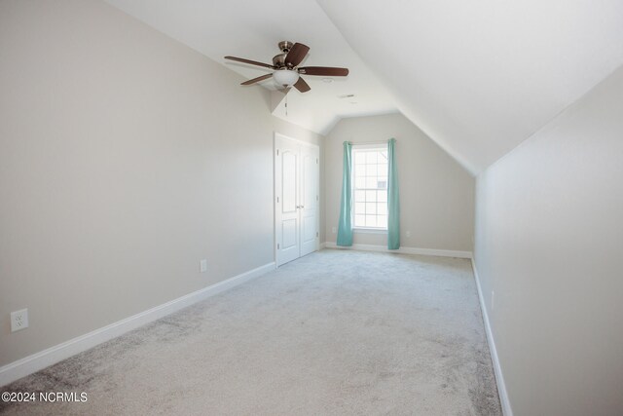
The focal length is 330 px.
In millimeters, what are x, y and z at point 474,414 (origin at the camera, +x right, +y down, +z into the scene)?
(857, 1085, 1727)

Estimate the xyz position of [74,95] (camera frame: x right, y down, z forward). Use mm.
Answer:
(-1733, -819, 2402)

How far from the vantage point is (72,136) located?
239cm

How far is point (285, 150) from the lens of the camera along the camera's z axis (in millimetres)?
5371

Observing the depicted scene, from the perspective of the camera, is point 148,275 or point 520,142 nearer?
point 520,142

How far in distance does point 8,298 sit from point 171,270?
4.36 ft

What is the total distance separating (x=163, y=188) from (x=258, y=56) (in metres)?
1.78

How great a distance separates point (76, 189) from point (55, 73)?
0.81 meters

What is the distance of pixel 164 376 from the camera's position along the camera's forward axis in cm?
210

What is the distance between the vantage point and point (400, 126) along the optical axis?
6281mm

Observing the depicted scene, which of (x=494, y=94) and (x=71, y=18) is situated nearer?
(x=494, y=94)

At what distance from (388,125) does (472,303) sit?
12.9 ft

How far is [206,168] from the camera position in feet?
12.1

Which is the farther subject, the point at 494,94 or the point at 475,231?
the point at 475,231

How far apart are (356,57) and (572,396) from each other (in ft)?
11.8

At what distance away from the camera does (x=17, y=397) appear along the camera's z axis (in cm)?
189

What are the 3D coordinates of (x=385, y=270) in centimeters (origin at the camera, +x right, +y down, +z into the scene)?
(112, 94, 496)

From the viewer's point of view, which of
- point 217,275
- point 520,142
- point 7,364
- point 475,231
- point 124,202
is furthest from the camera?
point 475,231

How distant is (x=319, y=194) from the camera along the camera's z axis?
6.64 m

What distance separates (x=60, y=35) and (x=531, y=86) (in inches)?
113

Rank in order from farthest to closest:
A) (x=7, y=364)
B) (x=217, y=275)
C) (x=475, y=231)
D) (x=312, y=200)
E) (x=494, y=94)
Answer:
(x=312, y=200), (x=475, y=231), (x=217, y=275), (x=7, y=364), (x=494, y=94)

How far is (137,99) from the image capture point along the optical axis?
288cm

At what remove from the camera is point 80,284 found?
2.46m
